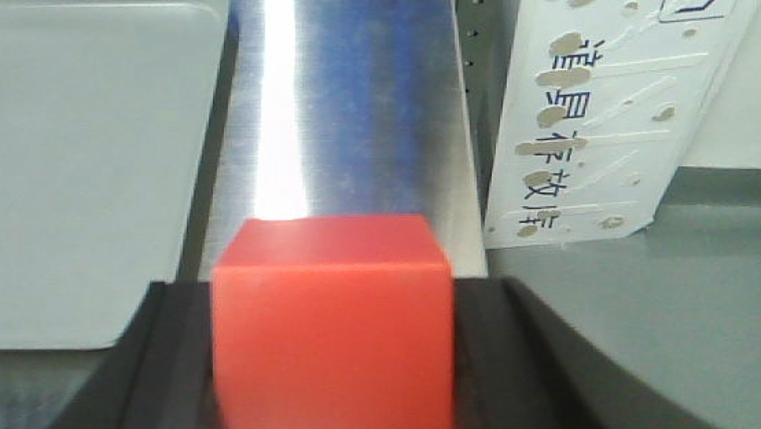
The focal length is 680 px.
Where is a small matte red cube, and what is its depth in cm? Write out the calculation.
Pixel: (333, 345)
Endpoints: (213, 356), (452, 354)
Apparent size = √((452 - 213)² + (356 - 354)²) = 239 px
Physical size ≈ 3.2 cm
Depth = focal length · physical size / apparent size = 680 · 3.2 / 239 = 9.1 cm
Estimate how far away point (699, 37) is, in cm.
86.6
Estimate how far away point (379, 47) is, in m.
0.378
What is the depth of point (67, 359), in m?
0.276
